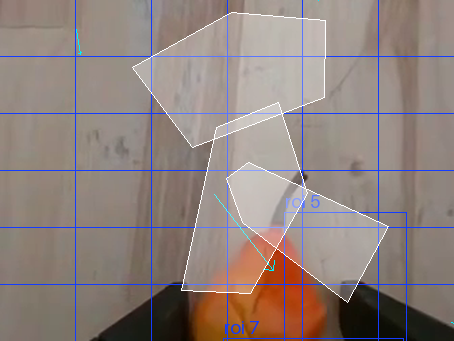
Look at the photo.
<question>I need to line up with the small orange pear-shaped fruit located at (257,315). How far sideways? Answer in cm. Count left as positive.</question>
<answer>0.3</answer>
